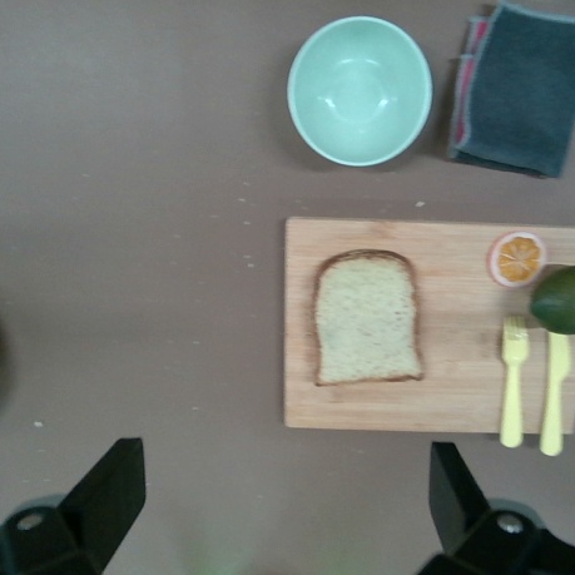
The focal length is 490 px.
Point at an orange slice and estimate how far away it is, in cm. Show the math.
Position in the image: (516, 258)
Opposite edges: (489, 259), (545, 259)
Size in the image = 545 - 489 = 56 px
Physical size ≈ 5.7 cm
Depth = focal length * physical size / size in the image = 490 * 5.7 / 56 = 49.9 cm
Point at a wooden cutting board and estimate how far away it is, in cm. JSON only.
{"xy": [464, 306], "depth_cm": 50.6}
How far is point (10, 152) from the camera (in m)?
0.48
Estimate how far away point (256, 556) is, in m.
0.62
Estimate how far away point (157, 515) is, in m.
0.60
